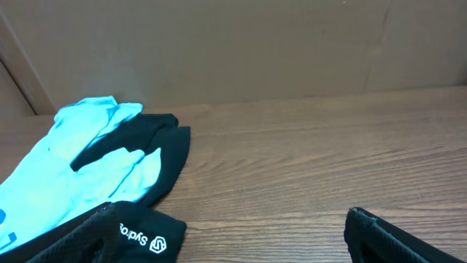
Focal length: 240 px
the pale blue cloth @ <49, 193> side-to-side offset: 26.5 cm left
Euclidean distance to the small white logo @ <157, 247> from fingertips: 19.9 cm
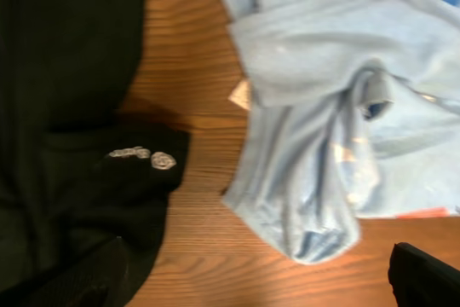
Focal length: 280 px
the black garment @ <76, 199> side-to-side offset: 16.6 cm left
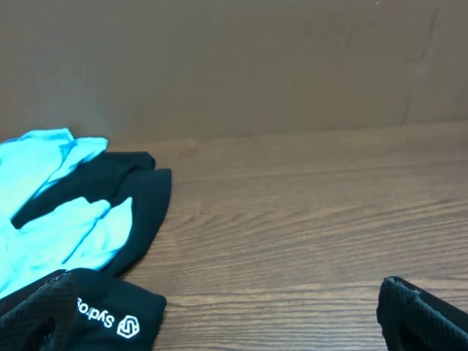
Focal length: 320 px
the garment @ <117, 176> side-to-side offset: 17.1 cm left
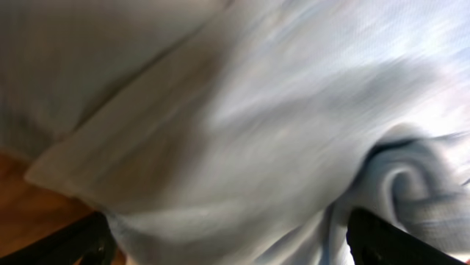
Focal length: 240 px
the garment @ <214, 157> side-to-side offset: 0.6 cm left
